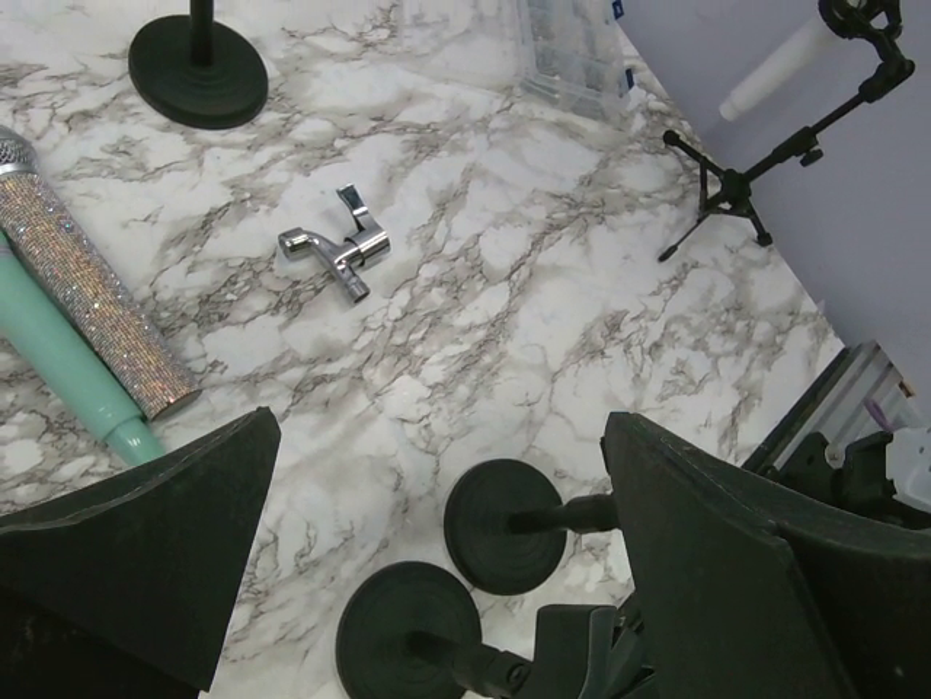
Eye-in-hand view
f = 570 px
Is the teal microphone seen at (34, 324) closer to the image's left edge than to its right edge?

yes

If the teal microphone seen at (34, 324) is the target, is a leftward correction in the camera view the wrong move?

no

